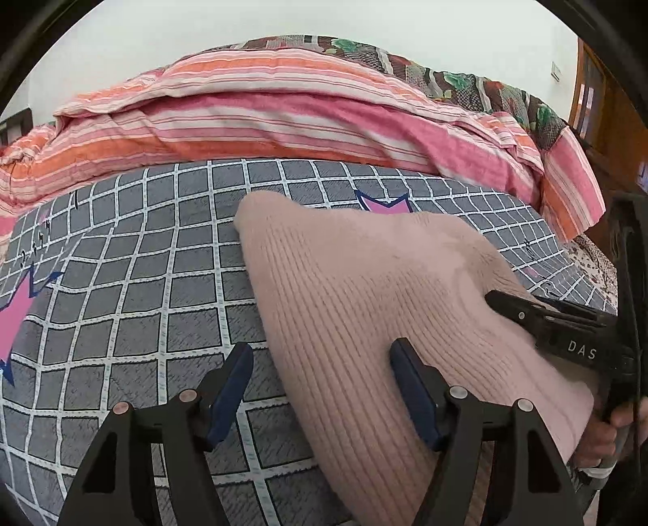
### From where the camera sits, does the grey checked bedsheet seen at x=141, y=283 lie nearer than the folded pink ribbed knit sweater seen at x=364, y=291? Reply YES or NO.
NO.

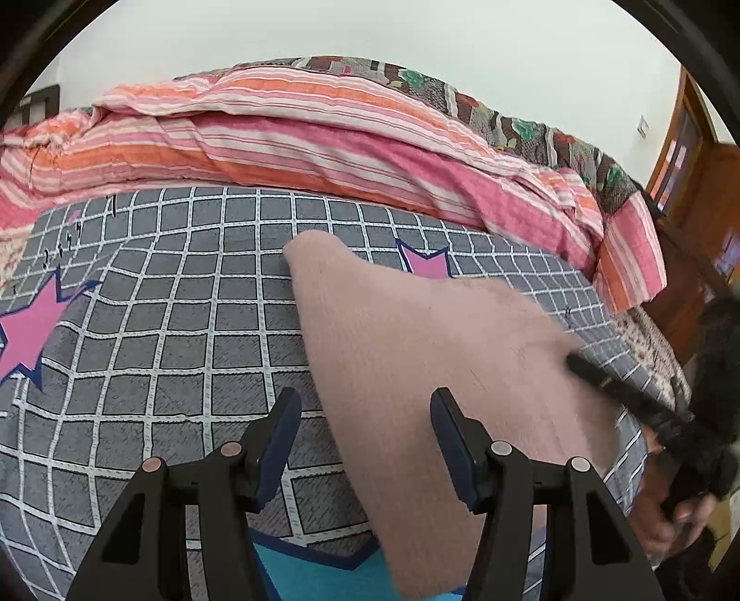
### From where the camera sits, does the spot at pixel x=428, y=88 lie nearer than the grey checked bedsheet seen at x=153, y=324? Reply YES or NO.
NO.

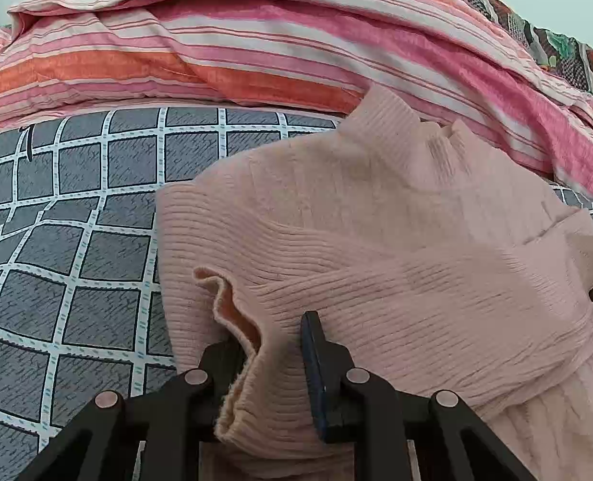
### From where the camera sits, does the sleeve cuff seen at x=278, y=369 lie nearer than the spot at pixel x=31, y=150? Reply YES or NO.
YES.

